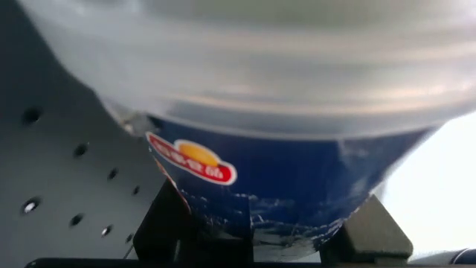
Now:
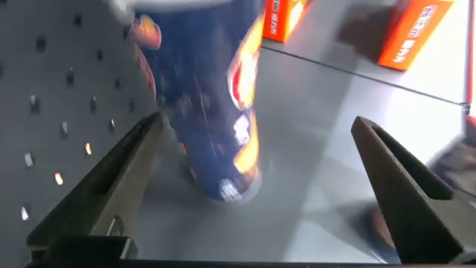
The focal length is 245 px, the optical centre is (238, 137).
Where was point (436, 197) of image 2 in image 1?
on the gripper
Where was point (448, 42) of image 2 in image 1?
out of view
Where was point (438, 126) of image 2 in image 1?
out of view
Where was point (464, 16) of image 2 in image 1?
out of view
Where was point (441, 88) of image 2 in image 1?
out of view
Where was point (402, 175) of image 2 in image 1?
on the gripper
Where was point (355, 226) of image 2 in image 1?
out of view
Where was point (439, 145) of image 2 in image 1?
out of view
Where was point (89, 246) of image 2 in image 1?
on the gripper
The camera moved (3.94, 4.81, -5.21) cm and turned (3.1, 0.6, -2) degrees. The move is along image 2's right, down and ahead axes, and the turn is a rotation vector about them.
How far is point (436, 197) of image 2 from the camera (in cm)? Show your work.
Match in image 1: it moves with the camera, so can't triangulate
Depth by eye ≈ 7.9 cm
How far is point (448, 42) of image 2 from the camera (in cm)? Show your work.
Match in image 1: out of view, so can't triangulate
Depth by eye ≈ 39.7 cm
